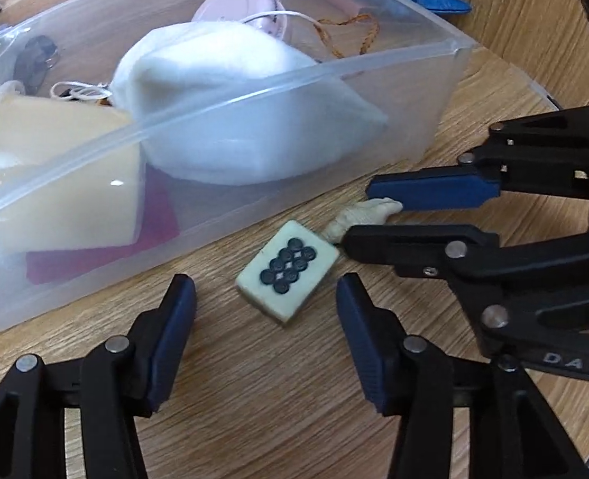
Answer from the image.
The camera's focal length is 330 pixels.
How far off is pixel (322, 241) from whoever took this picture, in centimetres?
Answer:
12.5 cm
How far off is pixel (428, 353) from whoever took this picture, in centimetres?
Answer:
7.6 cm
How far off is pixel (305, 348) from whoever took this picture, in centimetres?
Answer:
12.1 cm
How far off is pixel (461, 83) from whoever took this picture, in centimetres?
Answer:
21.8 cm
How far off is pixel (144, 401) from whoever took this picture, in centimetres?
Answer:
6.3 cm
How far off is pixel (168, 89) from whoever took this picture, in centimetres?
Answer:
6.1 cm
